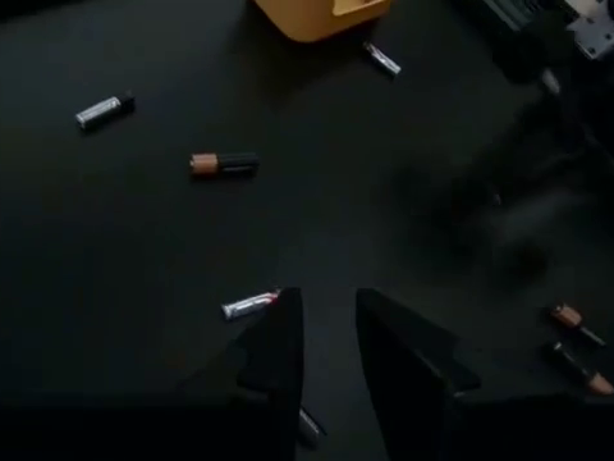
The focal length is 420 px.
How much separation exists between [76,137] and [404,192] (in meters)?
0.253

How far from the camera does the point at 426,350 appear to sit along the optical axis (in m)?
0.071

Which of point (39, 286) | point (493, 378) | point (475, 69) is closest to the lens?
point (493, 378)

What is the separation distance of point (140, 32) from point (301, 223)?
209mm

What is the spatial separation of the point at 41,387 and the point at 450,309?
27.2 centimetres

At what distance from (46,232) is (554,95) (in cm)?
35.5

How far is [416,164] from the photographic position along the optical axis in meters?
0.366

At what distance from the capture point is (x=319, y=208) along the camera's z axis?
318 mm

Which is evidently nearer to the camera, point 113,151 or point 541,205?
point 113,151

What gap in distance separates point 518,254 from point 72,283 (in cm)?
34.2

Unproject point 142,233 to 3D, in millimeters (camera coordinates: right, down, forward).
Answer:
(-108, 2, 268)

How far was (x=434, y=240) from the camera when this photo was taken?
0.338 metres

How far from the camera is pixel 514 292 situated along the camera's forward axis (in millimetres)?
340

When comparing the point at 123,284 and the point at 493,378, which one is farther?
the point at 123,284

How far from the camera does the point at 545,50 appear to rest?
28.7 centimetres

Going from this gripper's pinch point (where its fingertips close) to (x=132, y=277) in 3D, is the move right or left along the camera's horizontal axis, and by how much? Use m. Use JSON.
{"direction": "left", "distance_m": 0.115}

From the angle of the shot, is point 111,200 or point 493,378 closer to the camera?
point 493,378

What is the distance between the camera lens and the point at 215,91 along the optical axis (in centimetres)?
33.4

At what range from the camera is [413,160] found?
0.368 meters

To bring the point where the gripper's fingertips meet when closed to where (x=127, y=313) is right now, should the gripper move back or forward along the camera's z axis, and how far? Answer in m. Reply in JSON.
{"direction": "forward", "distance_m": 0.135}

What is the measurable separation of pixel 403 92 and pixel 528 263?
0.628 feet

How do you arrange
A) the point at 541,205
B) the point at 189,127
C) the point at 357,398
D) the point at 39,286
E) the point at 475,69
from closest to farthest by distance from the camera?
the point at 39,286 → the point at 357,398 → the point at 189,127 → the point at 541,205 → the point at 475,69

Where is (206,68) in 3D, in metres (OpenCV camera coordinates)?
(-0.084, -0.134, 0.341)

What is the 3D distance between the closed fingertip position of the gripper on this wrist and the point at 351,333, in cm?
18.3

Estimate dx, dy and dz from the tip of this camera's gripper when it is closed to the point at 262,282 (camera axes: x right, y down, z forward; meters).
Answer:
(-0.036, 0.015, 0.170)

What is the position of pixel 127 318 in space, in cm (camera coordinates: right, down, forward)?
(-10.8, 5.3, 24.4)

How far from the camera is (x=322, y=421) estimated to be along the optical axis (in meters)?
0.254
